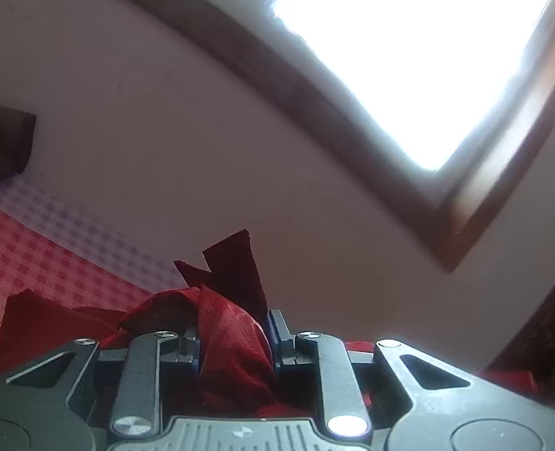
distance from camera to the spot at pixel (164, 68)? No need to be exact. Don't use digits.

forty-nine centimetres

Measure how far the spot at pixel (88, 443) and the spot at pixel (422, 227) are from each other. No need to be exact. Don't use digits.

seventy-three centimetres

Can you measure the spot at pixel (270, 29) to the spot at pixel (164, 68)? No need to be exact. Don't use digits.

eighteen centimetres

